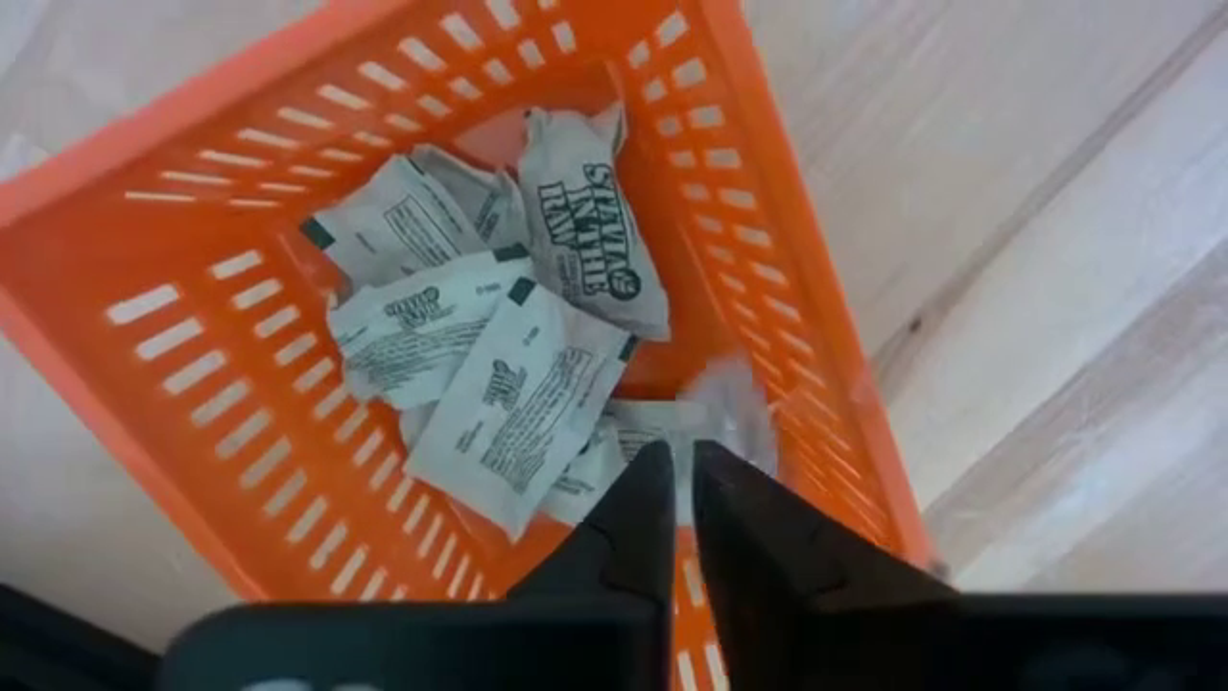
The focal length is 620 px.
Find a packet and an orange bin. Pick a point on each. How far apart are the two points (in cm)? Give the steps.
Packet: pixel (586, 242), depth ≈ 13.5 cm
Orange bin: pixel (167, 279), depth ≈ 11.2 cm
Difference in the image plane ≈ 7.5 cm
Depth difference = 13.5 − 11.2 = 2.3 cm
Total distance = √(difference in the image plane² + depth difference²) = √(7.5² + 2.3²) = 7.8 cm
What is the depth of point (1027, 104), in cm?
14.1
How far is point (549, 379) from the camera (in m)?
0.144
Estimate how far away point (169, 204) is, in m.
0.104
